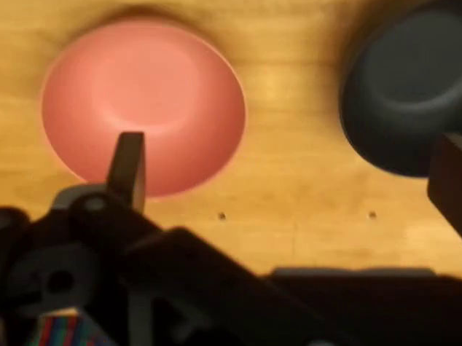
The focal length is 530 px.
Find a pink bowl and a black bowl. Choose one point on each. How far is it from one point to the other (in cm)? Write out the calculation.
Pink bowl: pixel (141, 78), depth: about 49.2 cm
Black bowl: pixel (455, 71), depth: about 48.0 cm
Difference in the image plane: about 28.3 cm
Depth difference = 49.2 - 48.0 = 1.2 cm
Straight-line distance = sqrt(difference in the image plane^2 + depth difference^2) = sqrt(28.3^2 + 1.2^2) = 28.3 cm
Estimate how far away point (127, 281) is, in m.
0.095
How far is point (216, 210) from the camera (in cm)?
56.6
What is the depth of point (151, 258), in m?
0.090
